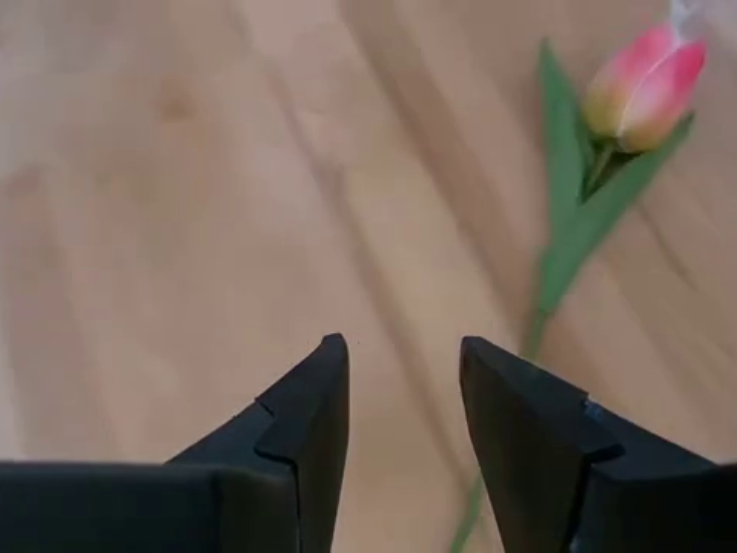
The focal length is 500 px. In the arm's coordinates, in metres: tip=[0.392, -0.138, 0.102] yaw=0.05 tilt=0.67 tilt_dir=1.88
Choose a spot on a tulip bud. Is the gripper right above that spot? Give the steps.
Tulip bud: pixel (642, 85)
Where the gripper would land: (437, 399)
Offset right in the image ≈ 0.084 m
Offset up in the image ≈ 0.110 m
Image right, in the arm's axes = (cos(yaw), sin(yaw)) = (cos(0.05), sin(0.05)) = (0.999, 0.050)
Image up, in the arm's axes = (-sin(yaw), cos(yaw)) = (-0.050, 0.999)
Move = offset right × image right + offset up × image up = 0.084 × (0.999, 0.050) + 0.110 × (-0.050, 0.999) = (0.078, 0.114) m
Target = tip + move = (0.392, -0.138) + (0.078, 0.114) = (0.470, -0.024) m
Distance to move = √(0.078² + 0.114²) = 0.138 m
Lined up (within 0.02 m)? 0.138 ≥ 0.02, so no
